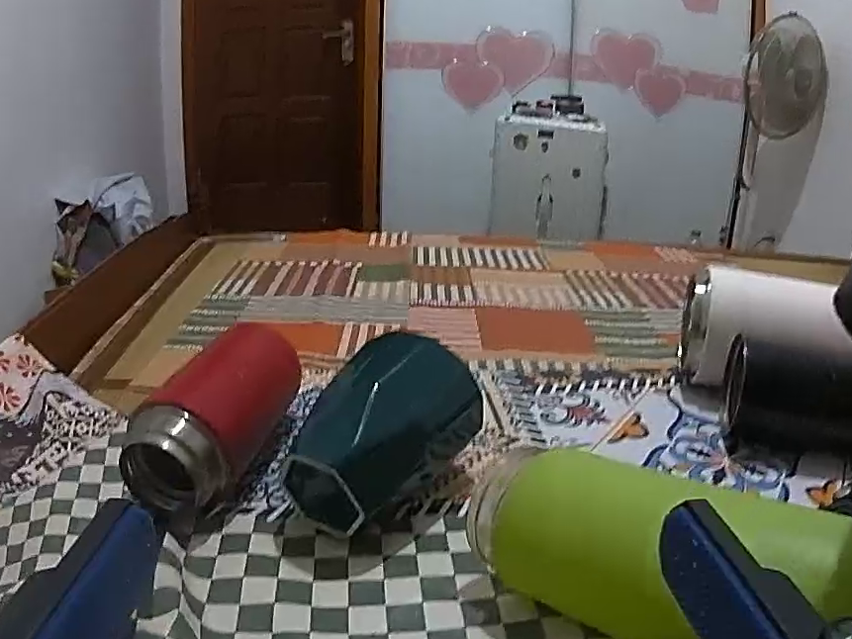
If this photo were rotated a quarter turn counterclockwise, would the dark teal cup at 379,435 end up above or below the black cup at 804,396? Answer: below
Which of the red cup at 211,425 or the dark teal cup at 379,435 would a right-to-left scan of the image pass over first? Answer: the dark teal cup
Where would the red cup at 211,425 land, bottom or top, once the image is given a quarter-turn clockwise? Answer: top
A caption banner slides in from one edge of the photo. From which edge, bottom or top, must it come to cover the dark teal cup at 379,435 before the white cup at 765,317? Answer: bottom
